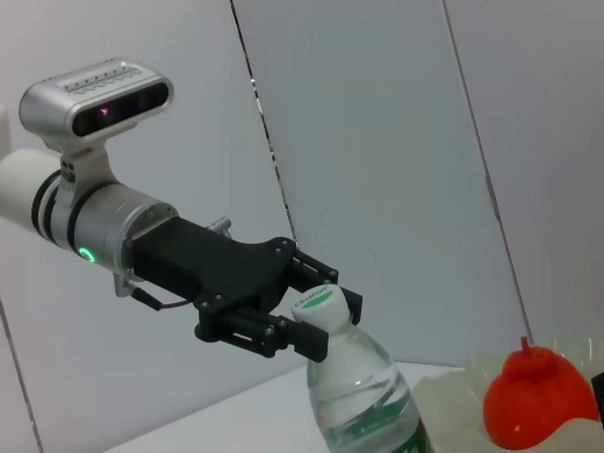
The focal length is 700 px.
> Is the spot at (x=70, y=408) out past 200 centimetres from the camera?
no
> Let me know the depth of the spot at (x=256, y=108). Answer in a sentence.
The camera sees the spot at (x=256, y=108) at a depth of 103.8 centimetres.
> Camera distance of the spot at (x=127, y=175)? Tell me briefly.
The depth of the spot at (x=127, y=175) is 94.2 centimetres.
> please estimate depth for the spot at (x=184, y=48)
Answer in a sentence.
From the viewpoint of this photo, the spot at (x=184, y=48) is 99.4 centimetres away.
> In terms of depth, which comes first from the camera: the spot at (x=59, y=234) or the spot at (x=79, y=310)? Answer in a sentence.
The spot at (x=59, y=234) and the spot at (x=79, y=310) differ in depth, and the closer of them is the spot at (x=59, y=234).
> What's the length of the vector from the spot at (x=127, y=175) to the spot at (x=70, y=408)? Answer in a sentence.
The real-world distance between the spot at (x=127, y=175) and the spot at (x=70, y=408) is approximately 29.9 centimetres.
